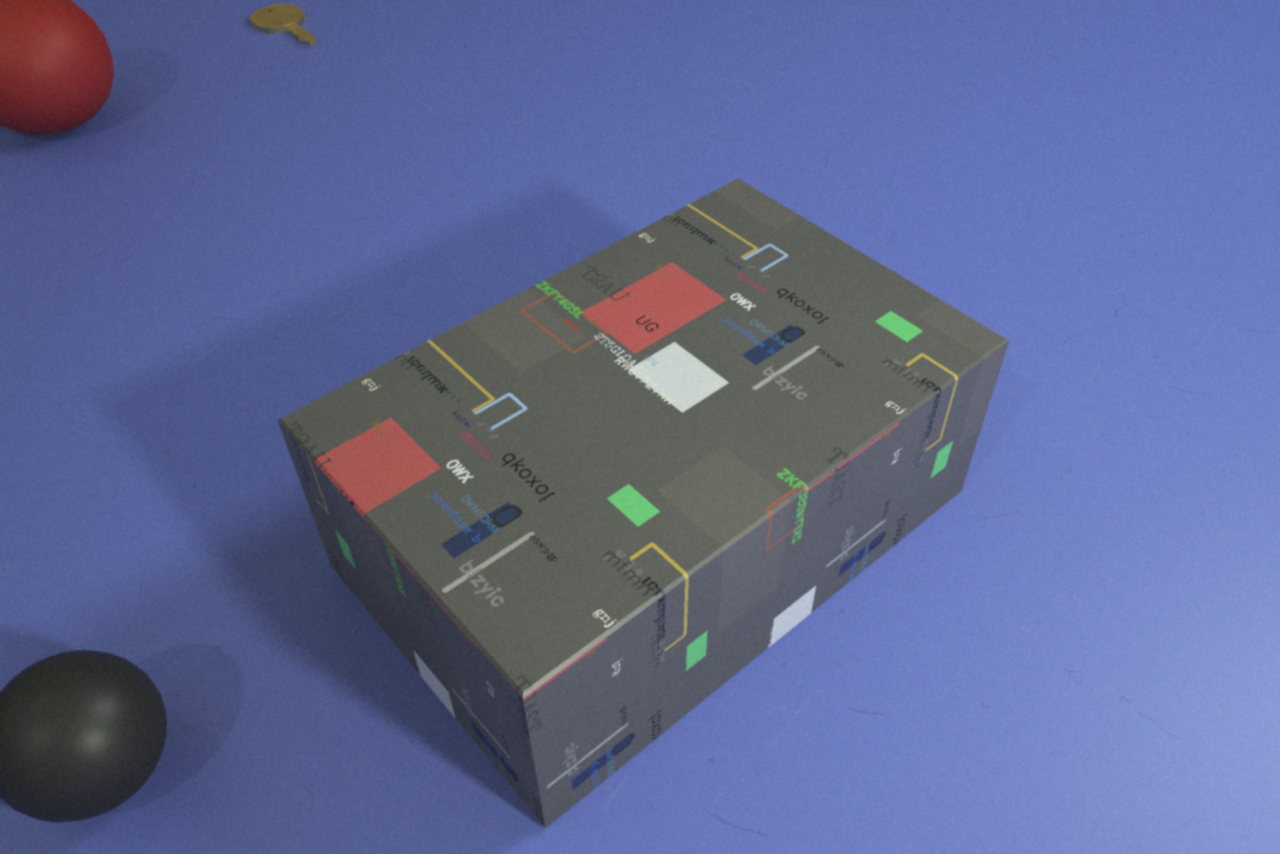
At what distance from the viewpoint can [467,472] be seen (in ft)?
0.839

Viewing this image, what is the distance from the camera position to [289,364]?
0.376m

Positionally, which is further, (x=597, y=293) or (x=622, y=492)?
(x=597, y=293)

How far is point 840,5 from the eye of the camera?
56.4 centimetres

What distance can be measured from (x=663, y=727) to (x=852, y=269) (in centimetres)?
13.8

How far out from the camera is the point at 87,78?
46.1 centimetres

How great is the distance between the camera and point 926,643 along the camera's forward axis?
296 mm

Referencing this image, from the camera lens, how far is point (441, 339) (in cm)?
28.9

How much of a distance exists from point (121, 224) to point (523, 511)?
282mm

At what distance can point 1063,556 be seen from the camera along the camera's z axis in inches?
12.42

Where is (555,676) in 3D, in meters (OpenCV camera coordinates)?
(-0.017, 0.051, 0.219)

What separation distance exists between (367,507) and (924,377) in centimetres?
14.3

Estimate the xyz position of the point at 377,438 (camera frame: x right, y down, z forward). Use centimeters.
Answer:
(-6.5, 0.3, 26.4)

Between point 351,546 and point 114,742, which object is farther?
point 351,546

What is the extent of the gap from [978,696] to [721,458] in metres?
0.099

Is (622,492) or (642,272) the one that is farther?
(642,272)

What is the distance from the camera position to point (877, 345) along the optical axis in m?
0.285
